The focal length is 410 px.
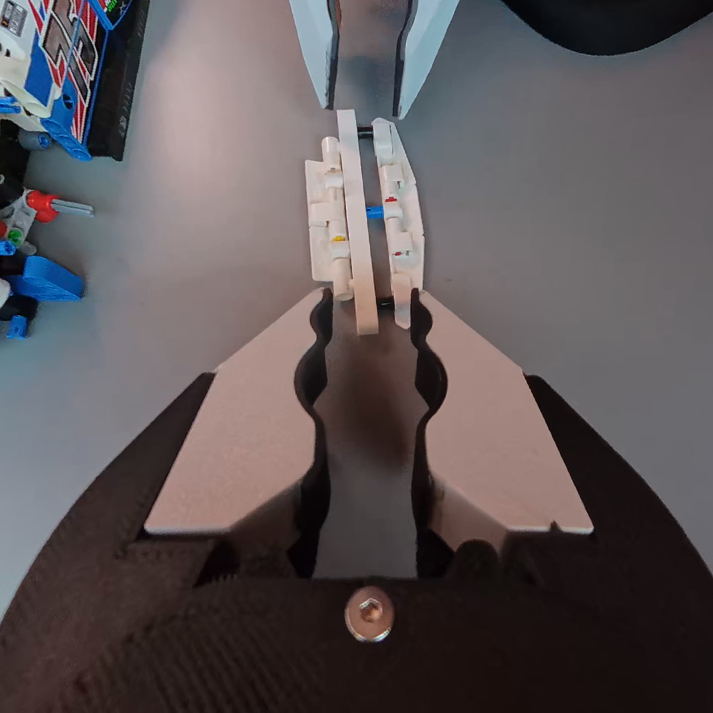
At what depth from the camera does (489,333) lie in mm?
160

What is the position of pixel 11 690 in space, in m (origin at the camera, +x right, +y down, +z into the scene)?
(-0.039, 0.038, 0.051)

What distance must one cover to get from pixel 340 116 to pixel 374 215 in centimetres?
5.1

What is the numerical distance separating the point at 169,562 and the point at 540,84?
9.14 inches

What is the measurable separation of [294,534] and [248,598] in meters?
0.022

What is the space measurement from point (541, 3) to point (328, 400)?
0.210 m

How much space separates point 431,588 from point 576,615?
0.058 feet

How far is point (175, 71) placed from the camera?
189 mm

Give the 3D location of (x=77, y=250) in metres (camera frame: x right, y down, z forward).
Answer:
(-0.113, -0.044, 0.170)

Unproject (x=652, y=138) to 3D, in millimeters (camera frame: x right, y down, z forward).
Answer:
(137, -101, 178)

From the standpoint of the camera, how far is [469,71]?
0.615 feet

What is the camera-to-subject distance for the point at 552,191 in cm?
17.3

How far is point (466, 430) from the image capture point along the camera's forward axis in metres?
0.080

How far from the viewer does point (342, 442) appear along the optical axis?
0.500 ft

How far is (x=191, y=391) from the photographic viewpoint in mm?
92

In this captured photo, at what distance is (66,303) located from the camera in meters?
0.165

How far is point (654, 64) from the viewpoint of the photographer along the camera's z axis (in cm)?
18.7
